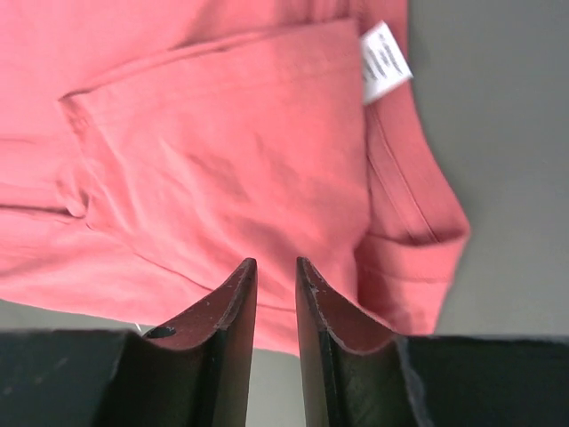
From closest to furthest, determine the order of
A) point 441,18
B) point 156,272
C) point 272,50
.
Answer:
point 441,18 → point 272,50 → point 156,272

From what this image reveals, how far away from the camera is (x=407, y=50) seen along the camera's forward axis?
158mm

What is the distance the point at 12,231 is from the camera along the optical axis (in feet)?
1.040

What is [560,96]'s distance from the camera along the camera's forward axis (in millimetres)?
144

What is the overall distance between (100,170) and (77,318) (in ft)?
0.578

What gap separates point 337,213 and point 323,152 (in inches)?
1.38

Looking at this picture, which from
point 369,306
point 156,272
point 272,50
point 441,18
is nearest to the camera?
point 441,18

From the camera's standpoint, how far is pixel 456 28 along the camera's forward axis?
14.9cm

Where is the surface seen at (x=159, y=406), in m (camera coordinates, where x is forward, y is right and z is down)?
(0.042, -0.015, 0.023)

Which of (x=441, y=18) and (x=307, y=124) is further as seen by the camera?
(x=307, y=124)

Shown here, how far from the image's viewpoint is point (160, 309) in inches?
11.09

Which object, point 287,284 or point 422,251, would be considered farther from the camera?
point 287,284

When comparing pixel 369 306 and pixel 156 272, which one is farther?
pixel 156 272

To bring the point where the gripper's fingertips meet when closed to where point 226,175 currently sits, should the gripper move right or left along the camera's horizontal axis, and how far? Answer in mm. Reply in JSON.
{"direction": "left", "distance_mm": 31}

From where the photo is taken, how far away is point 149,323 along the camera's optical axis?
29.5 cm

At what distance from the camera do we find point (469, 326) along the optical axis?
0.637 feet

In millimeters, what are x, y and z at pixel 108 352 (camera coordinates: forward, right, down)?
(32, -16, 13)

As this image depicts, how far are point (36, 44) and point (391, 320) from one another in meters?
0.291

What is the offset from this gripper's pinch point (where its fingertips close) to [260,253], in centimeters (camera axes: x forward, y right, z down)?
(7.1, -1.1, 0.3)

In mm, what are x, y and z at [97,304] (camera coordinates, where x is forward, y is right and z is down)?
(312, -169, 79)

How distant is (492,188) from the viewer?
0.165 m

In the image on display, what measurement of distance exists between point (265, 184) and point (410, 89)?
0.298 feet

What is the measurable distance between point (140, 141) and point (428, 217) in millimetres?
181

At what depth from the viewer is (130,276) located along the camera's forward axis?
0.278 m

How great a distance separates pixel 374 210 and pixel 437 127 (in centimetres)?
5.2

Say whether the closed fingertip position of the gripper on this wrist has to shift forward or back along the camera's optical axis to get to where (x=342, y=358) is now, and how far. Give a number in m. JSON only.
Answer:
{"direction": "back", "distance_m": 0.100}

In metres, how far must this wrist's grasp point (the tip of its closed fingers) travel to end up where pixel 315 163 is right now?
0.065
